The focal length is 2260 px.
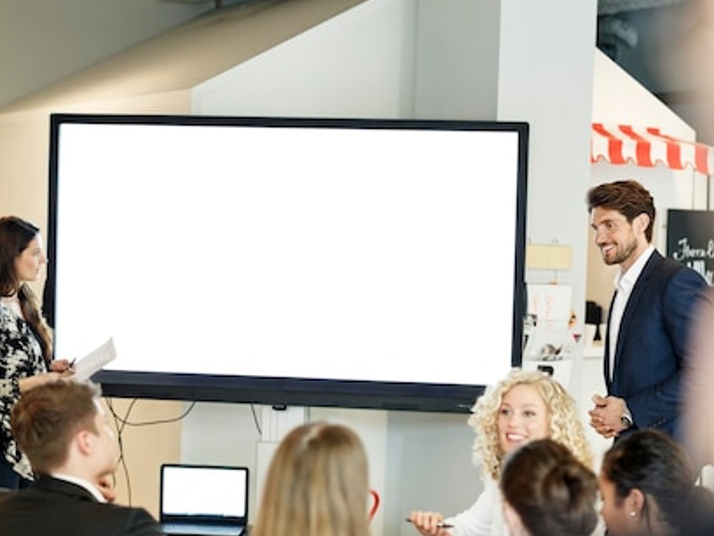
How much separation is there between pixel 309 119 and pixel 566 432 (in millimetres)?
2246

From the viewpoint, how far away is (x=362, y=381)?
745 cm

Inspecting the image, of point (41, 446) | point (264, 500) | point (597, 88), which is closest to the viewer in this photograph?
point (264, 500)

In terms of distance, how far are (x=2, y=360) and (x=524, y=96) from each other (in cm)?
210

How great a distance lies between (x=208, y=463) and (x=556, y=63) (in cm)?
195

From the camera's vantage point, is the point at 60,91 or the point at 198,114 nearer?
the point at 198,114

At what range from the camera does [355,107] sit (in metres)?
8.65

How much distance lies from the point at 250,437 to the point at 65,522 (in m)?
4.45

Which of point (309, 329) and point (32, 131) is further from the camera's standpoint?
point (32, 131)

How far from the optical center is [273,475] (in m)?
3.30

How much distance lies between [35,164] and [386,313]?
356cm

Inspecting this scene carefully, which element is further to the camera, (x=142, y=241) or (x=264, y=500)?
(x=142, y=241)

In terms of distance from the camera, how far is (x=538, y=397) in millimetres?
5617

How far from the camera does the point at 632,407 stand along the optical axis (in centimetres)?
596

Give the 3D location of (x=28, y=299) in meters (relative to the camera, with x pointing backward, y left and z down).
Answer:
(-7.55, 1.09, 0.10)

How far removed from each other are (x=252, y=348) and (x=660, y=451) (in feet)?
12.4

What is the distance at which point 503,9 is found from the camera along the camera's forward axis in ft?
25.9

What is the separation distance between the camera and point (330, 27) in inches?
336

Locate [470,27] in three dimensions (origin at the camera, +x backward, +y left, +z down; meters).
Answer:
(-8.16, -0.41, -0.87)

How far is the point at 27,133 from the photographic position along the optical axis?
10.9 m

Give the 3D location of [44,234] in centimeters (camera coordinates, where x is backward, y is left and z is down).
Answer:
(-1014, 140, -15)

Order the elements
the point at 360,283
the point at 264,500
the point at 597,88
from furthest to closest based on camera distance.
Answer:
the point at 597,88 → the point at 360,283 → the point at 264,500

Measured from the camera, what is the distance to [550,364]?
801 centimetres
